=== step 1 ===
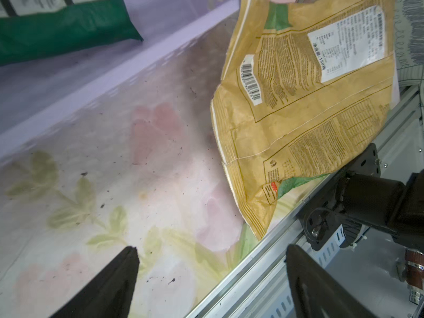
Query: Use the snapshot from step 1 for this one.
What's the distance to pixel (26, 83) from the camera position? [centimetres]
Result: 12.3 centimeters.
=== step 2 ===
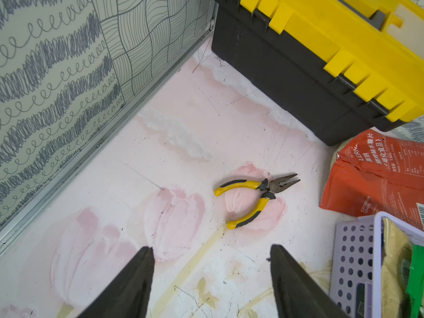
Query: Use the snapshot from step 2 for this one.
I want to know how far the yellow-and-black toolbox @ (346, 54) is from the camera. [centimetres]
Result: 23.6 centimeters.
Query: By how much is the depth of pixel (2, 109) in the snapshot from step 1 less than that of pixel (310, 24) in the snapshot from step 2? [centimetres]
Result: 12.0 centimeters.
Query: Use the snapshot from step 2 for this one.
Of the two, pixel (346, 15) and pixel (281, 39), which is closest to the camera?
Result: Pixel (346, 15).
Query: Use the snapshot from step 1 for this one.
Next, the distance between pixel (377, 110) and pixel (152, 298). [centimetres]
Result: 33.6 centimeters.
